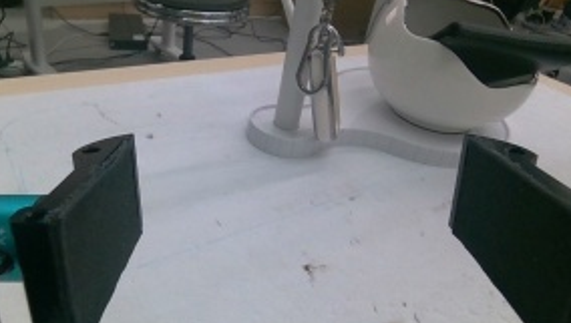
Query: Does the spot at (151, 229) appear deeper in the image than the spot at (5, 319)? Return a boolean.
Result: true
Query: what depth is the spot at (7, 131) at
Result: Approximately 28.5 cm.
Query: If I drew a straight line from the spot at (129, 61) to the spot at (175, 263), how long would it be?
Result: It's about 190.9 cm.
